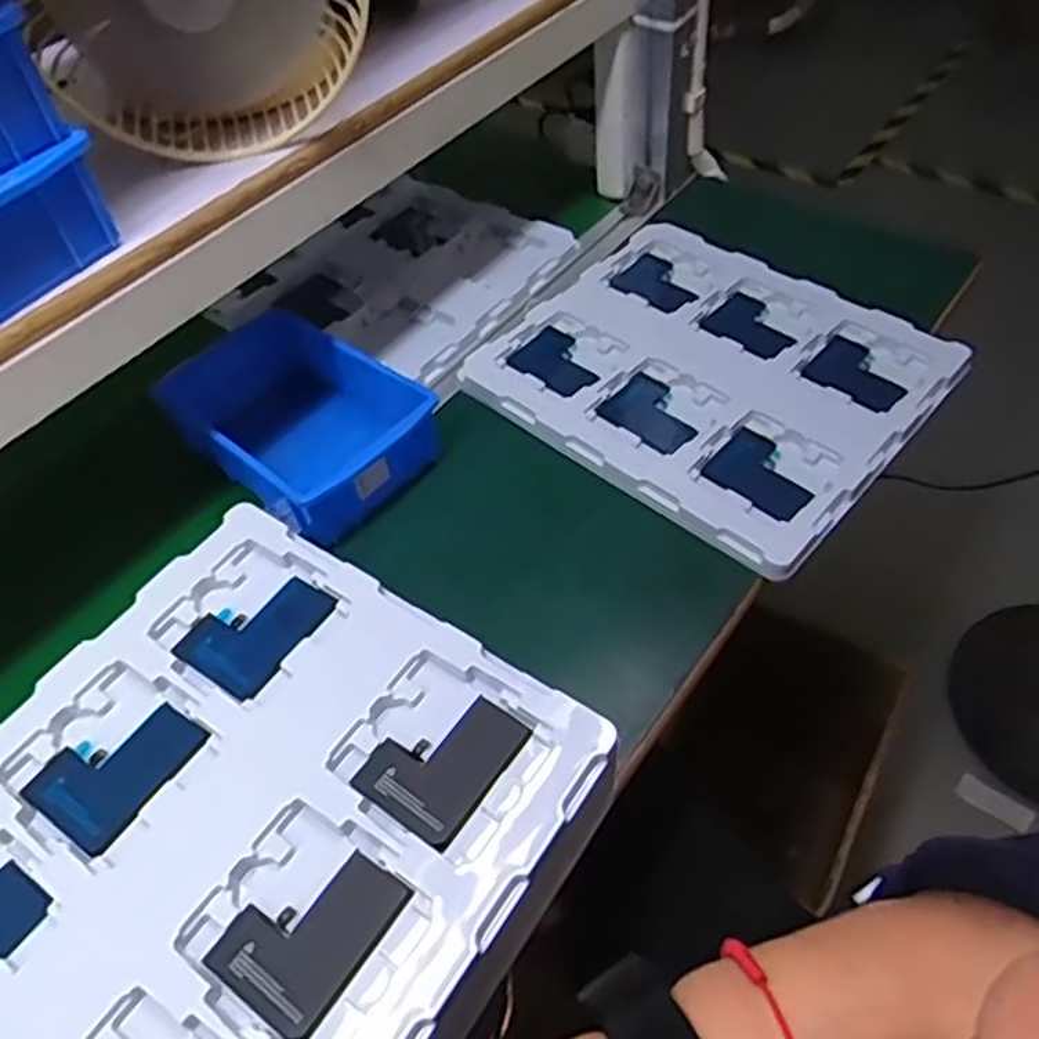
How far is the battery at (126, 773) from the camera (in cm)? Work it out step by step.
Edges: (169, 705), (56, 827)
True span ≈ 8.7 cm
Span in the image = √((169 − 56)² + (827 − 705)²) = 166 px
Focal length ≈ 850 px
Depth = focal length × true span / span in the image = 850 × 8.7 / 166 = 44.5 cm
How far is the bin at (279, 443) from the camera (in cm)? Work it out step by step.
Edges: (219, 340), (399, 491)
True span ≈ 18.3 cm
Span in the image = √((399 − 219)² + (491 − 340)²) = 235 px
Depth = focal length × true span / span in the image = 850 × 18.3 / 235 = 66.2 cm
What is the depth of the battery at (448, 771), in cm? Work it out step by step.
Edges: (486, 698), (394, 819)
True span ≈ 7.8 cm
Span in the image = √((486 − 394)² + (819 − 698)²) = 152 px
Depth = focal length × true span / span in the image = 850 × 7.8 / 152 = 43.6 cm
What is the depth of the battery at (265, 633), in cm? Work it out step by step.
Edges: (298, 578), (206, 678)
True span ≈ 7.8 cm
Span in the image = √((298 − 206)² + (678 − 578)²) = 136 px
Depth = focal length × true span / span in the image = 850 × 7.8 / 136 = 48.8 cm
